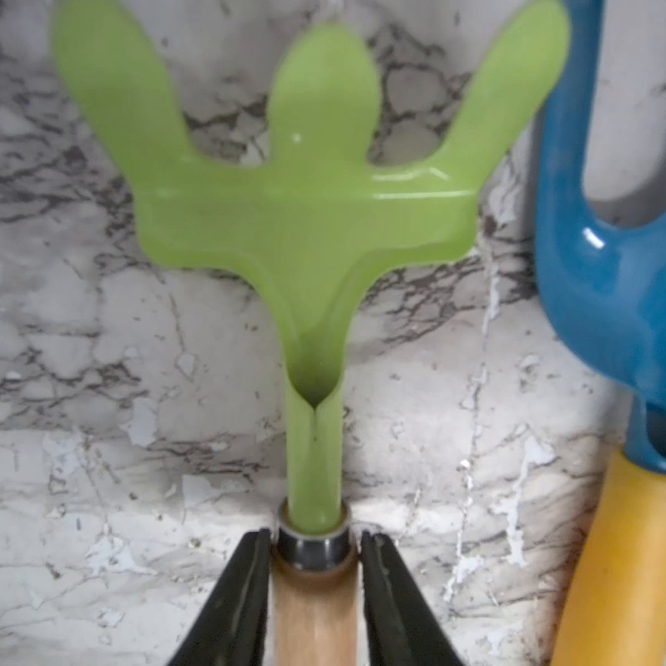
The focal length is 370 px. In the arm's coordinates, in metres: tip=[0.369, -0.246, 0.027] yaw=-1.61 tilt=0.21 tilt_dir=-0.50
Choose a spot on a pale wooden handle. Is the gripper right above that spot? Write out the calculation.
Pale wooden handle: at (314, 616)
Spot straight below the gripper: (313, 549)
Gap right in the image: about -0.001 m
Gap up in the image: about -0.007 m
Image right, in the arm's axes = (cos(yaw), sin(yaw)) = (cos(-1.61), sin(-1.61)) = (-0.039, -0.999)
Image up, in the arm's axes = (-sin(yaw), cos(yaw)) = (0.999, -0.039)
Move = gap right * image right + gap up * image up = -0.001 * (-0.039, -0.999) + (-0.007) * (0.999, -0.039) = (-0.007, 0.001) m
Target = tip + move = (0.369, -0.246) + (-0.007, 0.001) = (0.362, -0.245) m
Length of the move = sqrt((-0.007)^2 + 0.001^2) = 0.007 m
Lined up (within 0.02 m)? 0.007 < 0.02, so yes
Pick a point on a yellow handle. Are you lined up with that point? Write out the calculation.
Yellow handle: at (625, 584)
Spot straight below the gripper: (313, 549)
Gap right in the image: about 0.078 m
Gap up in the image: about -0.008 m
Image right, in the arm's axes = (cos(yaw), sin(yaw)) = (cos(-1.61), sin(-1.61)) = (-0.039, -0.999)
Image up, in the arm's axes = (-sin(yaw), cos(yaw)) = (0.999, -0.039)
Move = gap right * image right + gap up * image up = 0.078 * (-0.039, -0.999) + (-0.008) * (0.999, -0.039) = (-0.011, -0.078) m
Target = tip + move = (0.369, -0.246) + (-0.011, -0.078) = (0.358, -0.324) m
Length of the move = sqrt((-0.011)^2 + (-0.078)^2) = 0.079 m
Lined up (within 0.02 m)? 0.079 >= 0.02, so no
